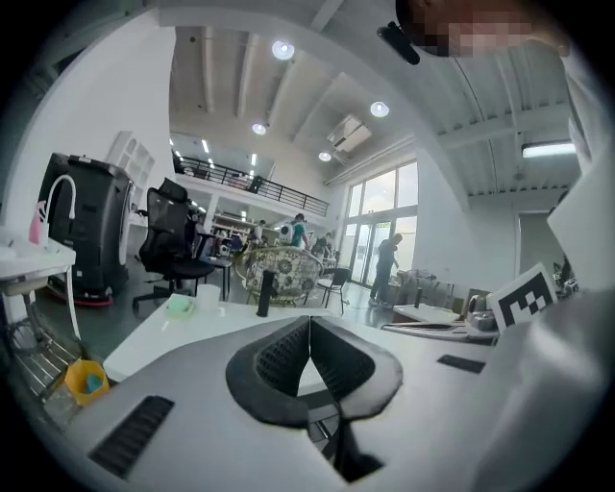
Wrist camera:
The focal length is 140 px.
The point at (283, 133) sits 511.9 cm from the camera.
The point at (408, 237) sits 358.5 cm from the camera.
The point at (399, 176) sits 410.2 cm from the camera.
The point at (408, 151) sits 350.3 cm from the camera.
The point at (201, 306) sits 39.2 cm from the camera.
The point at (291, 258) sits 68.2 cm from the camera.
